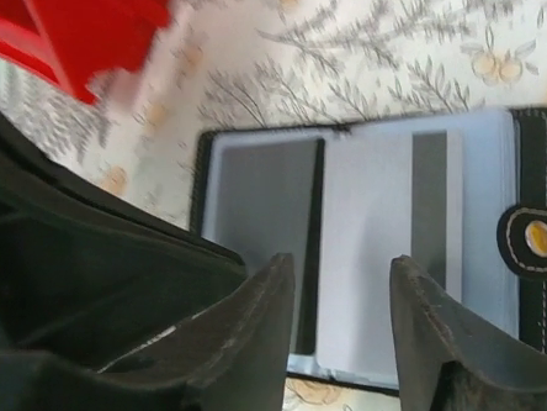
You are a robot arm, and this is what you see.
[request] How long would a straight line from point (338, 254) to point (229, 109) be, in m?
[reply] roughly 0.099 m
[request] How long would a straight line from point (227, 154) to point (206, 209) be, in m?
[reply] roughly 0.026 m
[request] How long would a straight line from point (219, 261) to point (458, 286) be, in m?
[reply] roughly 0.086 m
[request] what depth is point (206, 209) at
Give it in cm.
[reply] The depth is 24.5 cm.
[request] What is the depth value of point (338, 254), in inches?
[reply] I'd say 7.8 in.
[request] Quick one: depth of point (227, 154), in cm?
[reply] Somewhere near 24.4 cm.
